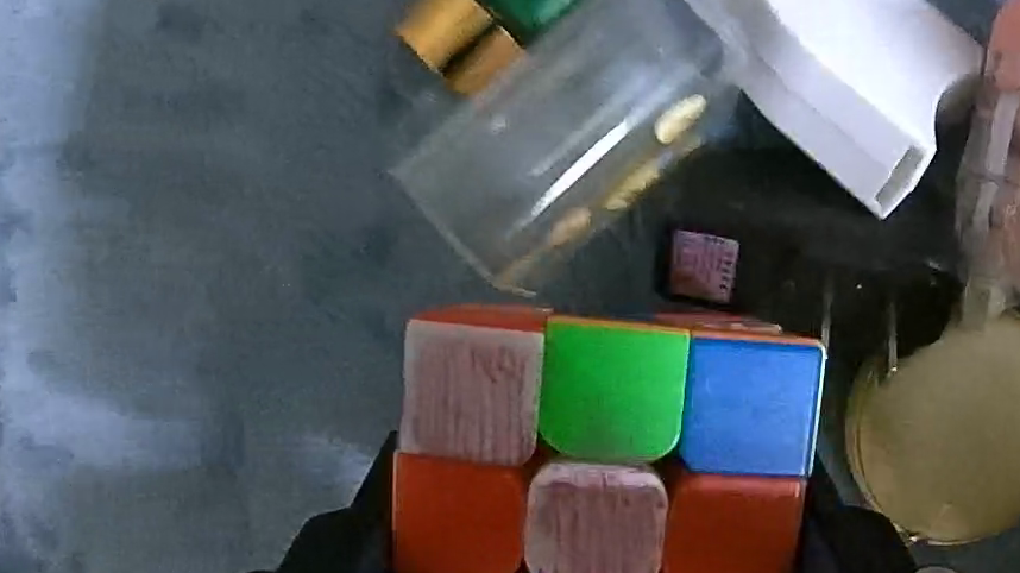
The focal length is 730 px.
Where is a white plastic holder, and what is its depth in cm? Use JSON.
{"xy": [816, 61], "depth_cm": 12.3}
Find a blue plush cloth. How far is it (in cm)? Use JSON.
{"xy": [31, 203], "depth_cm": 16.5}
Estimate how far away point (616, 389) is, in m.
0.087
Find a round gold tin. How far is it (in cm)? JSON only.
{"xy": [958, 429], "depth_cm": 13.5}
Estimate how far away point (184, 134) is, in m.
0.164
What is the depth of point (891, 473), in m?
0.137
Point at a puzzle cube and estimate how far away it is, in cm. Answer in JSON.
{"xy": [608, 501], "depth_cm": 8.6}
